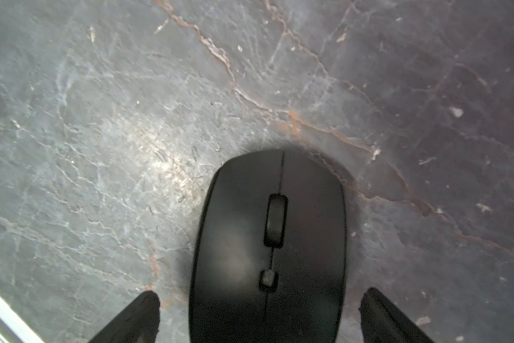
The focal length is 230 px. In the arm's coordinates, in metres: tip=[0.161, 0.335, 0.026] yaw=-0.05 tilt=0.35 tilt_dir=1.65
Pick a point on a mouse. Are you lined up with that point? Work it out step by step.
Mouse: pixel (267, 285)
Spot straight below the gripper: (260, 310)
Error right in the image ≈ 0.003 m
Error up in the image ≈ 0.015 m
Image right, in the arm's axes = (cos(yaw), sin(yaw)) = (cos(-0.05), sin(-0.05)) = (0.999, -0.050)
Image up, in the arm's axes = (-sin(yaw), cos(yaw)) = (0.050, 0.999)
Move = error right × image right + error up × image up = 0.003 × (0.999, -0.050) + 0.015 × (0.050, 0.999) = (0.004, 0.015) m
Target = tip + move = (0.161, 0.335) + (0.004, 0.015) = (0.165, 0.350) m
Distance to move = √(0.004² + 0.015²) = 0.016 m
Lined up (within 0.02 m)? 0.016 < 0.02, so yes
